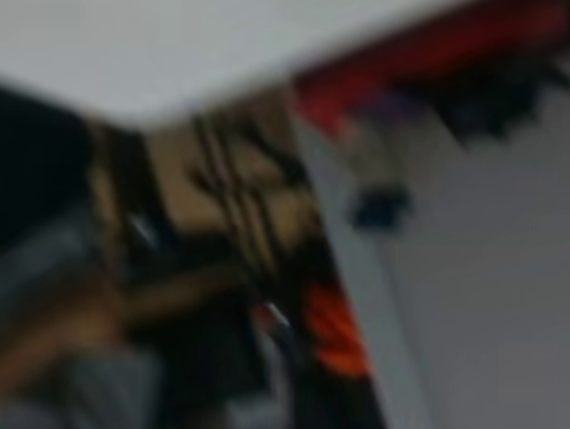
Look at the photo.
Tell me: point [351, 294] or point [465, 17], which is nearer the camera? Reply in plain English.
Between point [465, 17] and point [351, 294], the nearer to the camera turns out to be point [465, 17].
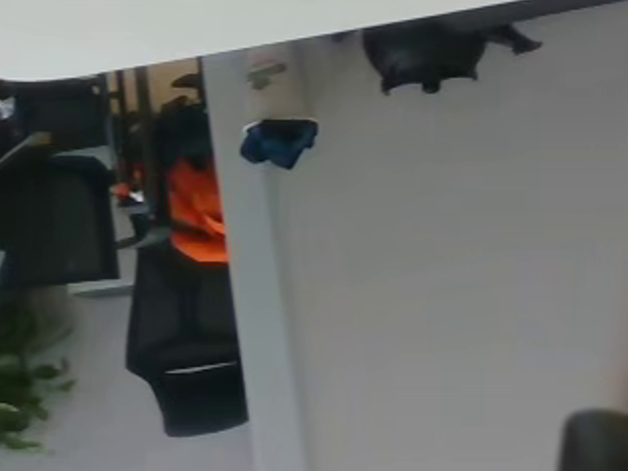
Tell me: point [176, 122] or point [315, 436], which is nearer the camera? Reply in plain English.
Between point [315, 436] and point [176, 122], the nearer to the camera turns out to be point [315, 436].
